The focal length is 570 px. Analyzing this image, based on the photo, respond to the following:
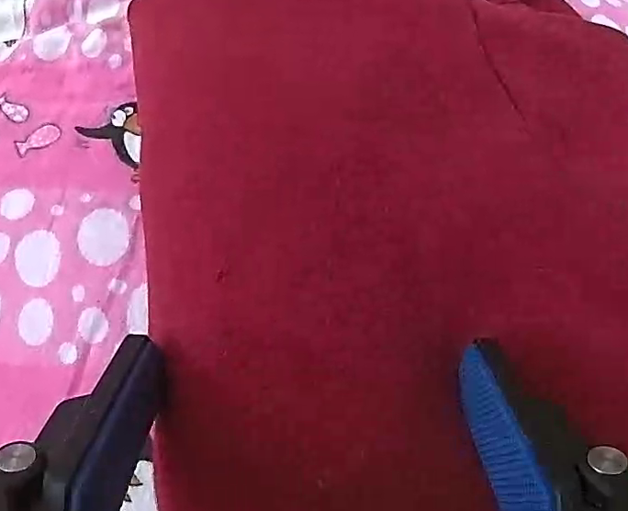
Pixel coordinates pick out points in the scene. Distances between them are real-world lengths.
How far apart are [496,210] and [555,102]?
0.053 m

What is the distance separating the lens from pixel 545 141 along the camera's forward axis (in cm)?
14.9

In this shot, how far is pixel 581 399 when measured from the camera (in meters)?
0.112

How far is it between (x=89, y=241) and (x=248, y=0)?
0.096 metres

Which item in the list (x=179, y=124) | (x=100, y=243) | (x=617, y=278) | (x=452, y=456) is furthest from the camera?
(x=100, y=243)

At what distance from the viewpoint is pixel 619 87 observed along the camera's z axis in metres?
0.165

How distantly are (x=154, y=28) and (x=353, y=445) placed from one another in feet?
0.494

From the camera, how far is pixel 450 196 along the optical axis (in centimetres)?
13.4

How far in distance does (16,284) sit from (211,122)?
8.6cm

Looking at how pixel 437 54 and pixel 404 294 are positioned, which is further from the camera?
pixel 437 54

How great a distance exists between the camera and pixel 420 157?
0.458ft

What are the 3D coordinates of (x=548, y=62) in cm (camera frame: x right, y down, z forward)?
(7.8, -6.2, 16.8)

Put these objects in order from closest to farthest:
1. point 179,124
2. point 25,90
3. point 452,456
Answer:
point 452,456 < point 179,124 < point 25,90

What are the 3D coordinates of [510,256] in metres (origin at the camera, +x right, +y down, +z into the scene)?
(0.046, 0.001, 0.128)

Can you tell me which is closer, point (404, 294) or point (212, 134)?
point (404, 294)

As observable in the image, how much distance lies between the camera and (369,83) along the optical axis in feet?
0.498

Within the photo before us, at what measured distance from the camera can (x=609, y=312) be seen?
12.2cm

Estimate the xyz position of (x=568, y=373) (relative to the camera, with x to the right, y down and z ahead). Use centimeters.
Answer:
(5.6, 2.7, 11.5)

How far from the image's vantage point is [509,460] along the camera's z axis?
8.5 cm

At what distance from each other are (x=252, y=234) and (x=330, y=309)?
0.025m

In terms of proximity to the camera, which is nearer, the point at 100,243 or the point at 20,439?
the point at 20,439

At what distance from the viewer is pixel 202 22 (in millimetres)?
171
